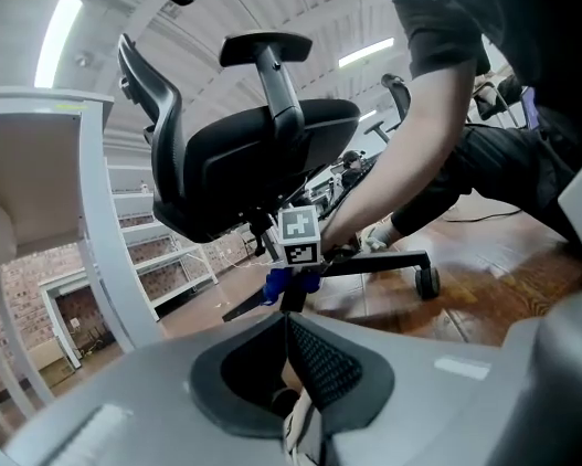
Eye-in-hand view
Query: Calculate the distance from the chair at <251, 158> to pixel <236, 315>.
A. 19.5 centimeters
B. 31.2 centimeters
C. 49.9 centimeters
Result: C. 49.9 centimeters
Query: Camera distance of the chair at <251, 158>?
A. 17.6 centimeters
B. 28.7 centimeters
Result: B. 28.7 centimeters
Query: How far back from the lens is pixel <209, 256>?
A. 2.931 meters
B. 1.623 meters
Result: A. 2.931 meters
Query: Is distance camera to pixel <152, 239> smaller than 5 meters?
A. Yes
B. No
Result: A. Yes
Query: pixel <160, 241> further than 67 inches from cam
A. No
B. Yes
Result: B. Yes
